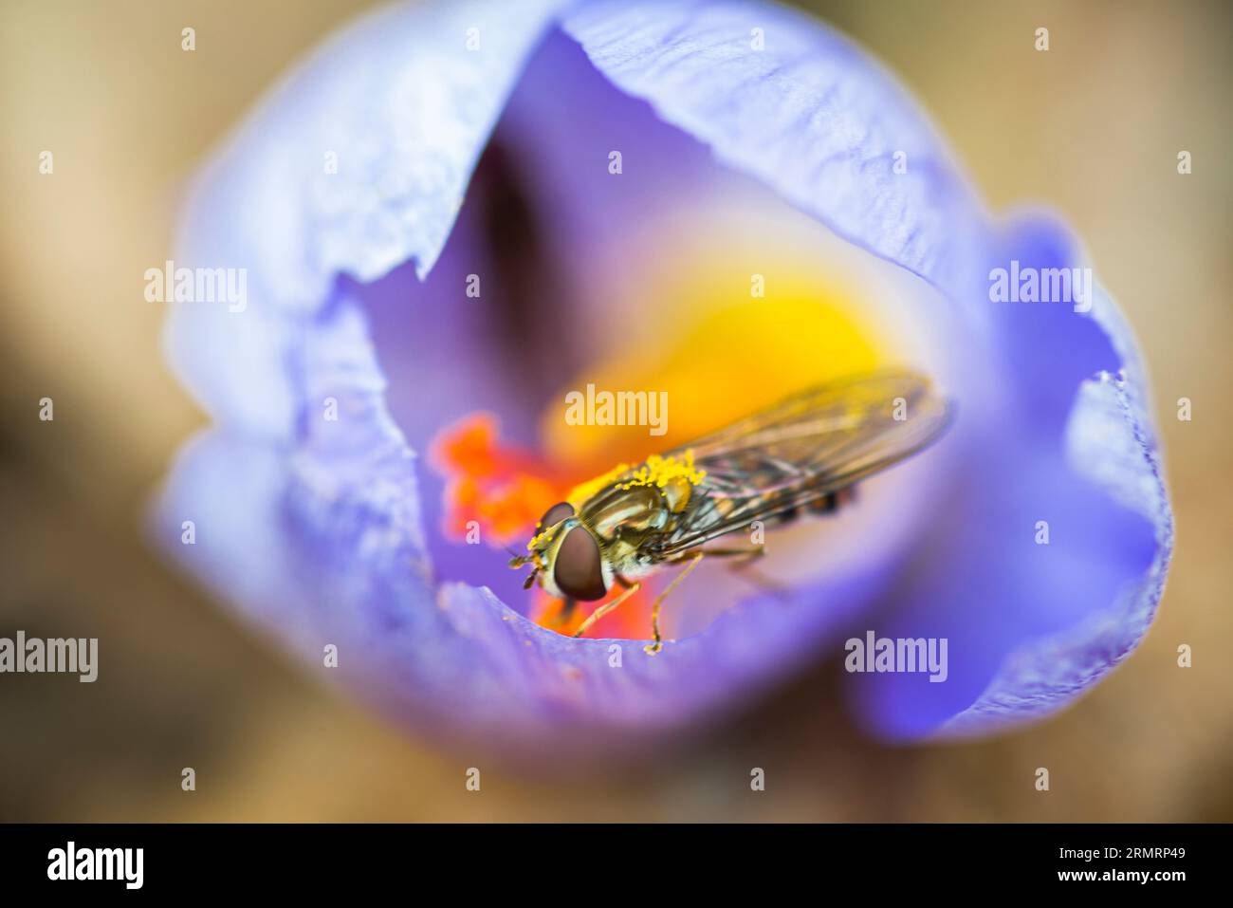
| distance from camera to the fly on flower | 3.4 centimeters |
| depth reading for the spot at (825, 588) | 3.6 centimeters |
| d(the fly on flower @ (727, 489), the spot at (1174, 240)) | 1.4 centimeters |
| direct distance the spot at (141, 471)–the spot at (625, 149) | 1.5 centimeters |
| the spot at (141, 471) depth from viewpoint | 3.9 centimeters |
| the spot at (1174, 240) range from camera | 3.8 centimeters |
